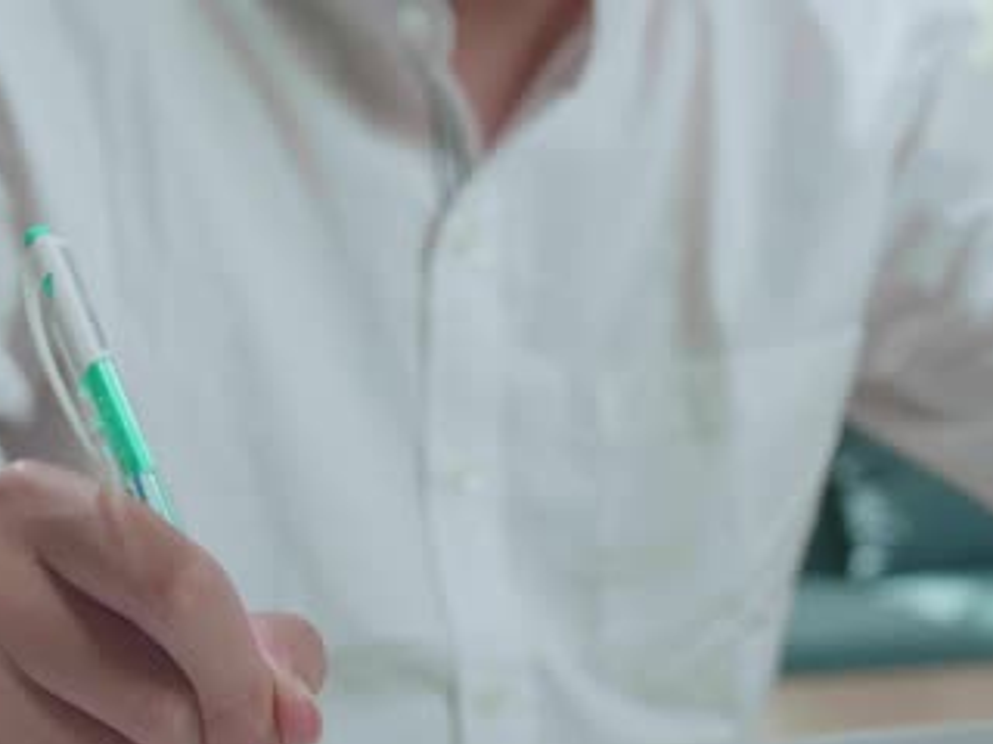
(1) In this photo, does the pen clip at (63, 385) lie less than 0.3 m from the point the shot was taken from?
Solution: no
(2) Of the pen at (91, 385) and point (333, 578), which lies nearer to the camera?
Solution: the pen at (91, 385)
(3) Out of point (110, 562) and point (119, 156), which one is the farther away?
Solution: point (119, 156)
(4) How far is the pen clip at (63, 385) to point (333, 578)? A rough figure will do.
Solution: 0.33 m
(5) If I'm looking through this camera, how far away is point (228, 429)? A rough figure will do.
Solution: 1.02 m
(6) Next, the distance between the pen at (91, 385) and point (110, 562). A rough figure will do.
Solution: 0.05 m
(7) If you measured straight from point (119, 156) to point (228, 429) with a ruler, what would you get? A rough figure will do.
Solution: 0.09 m
